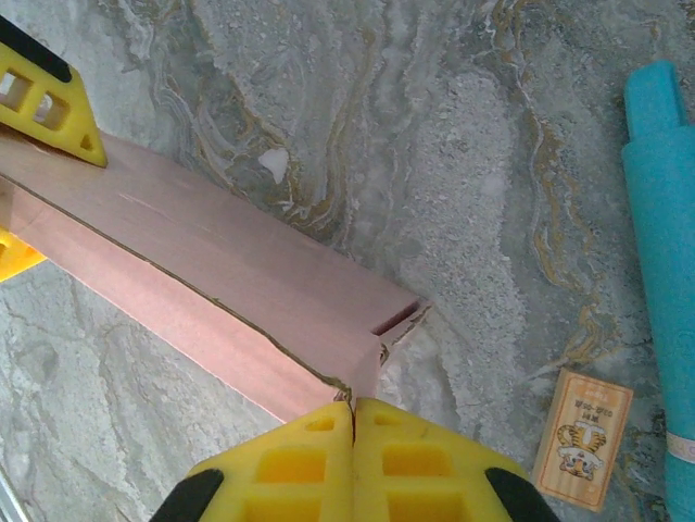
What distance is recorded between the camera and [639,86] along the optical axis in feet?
0.640

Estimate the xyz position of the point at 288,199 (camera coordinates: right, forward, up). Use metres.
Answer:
(-0.037, 0.256, 0.037)

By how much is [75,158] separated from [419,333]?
0.590ft

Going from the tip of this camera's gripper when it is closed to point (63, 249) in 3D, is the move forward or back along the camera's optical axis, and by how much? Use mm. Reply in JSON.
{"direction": "forward", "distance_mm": 42}

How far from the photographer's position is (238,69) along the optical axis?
0.880ft

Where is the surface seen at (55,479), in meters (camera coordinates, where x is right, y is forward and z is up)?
(-0.201, 0.288, -0.149)

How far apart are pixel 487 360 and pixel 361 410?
158mm

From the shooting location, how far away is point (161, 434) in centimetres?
27.0

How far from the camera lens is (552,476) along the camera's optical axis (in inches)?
7.90

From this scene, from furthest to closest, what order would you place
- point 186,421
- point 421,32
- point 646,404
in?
point 186,421 → point 421,32 → point 646,404

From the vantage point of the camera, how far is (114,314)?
28.2 centimetres

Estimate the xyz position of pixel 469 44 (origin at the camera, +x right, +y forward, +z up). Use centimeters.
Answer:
(6.7, 23.4, 12.1)

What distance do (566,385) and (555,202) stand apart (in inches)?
3.61

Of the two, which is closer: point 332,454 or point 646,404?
point 332,454

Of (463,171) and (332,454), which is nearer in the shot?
(332,454)

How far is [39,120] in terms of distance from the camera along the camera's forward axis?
0.480 ft

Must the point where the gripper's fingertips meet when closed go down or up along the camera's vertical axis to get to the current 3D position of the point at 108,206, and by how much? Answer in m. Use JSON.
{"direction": "up", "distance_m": 0.055}

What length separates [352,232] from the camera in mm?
245

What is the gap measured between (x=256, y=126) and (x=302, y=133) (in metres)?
0.031

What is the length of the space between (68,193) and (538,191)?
21.0 centimetres

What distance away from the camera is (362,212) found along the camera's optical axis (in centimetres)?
24.4

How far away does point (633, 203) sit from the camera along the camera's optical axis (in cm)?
19.7

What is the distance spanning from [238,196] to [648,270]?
222 millimetres

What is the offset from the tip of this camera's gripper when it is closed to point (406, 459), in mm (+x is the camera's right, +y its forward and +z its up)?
(9, -21, 2)

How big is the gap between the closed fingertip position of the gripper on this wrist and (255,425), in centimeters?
18.2

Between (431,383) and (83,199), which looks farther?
(431,383)

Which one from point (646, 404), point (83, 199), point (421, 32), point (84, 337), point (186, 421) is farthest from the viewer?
point (84, 337)
